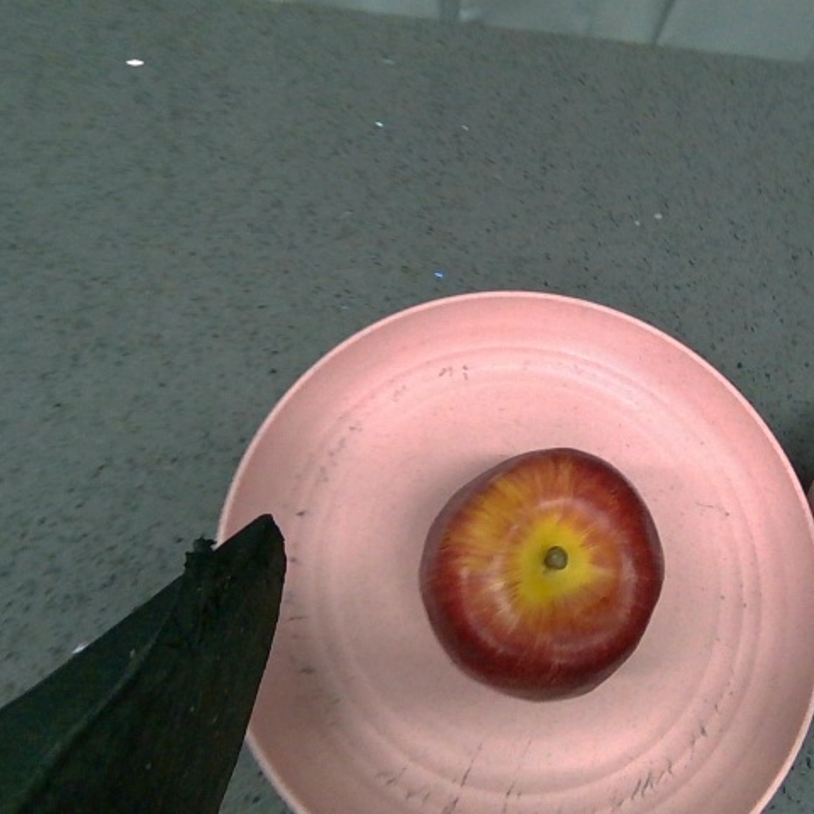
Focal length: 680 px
The real width of the apple located at 540,575 is roughly 7.3 cm.
The plate located at 370,724 sits 23.9 cm from the camera.
A string stretched from the apple located at 540,575 to the plate located at 370,724 would measure 9.4 cm.
In camera coordinates, the apple located at 540,575 has a depth of 19.8 cm.
